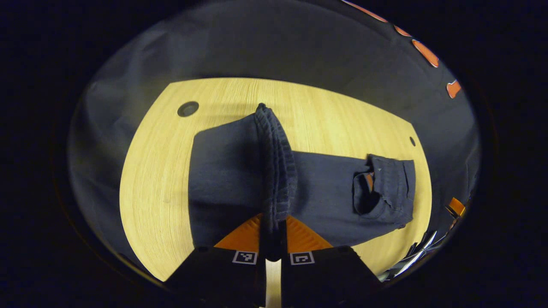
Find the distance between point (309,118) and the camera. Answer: 12.4 inches.
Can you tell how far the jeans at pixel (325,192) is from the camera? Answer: 8.5 inches.
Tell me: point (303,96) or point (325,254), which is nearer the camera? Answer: Point (325,254).
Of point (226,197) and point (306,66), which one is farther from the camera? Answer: Point (306,66).
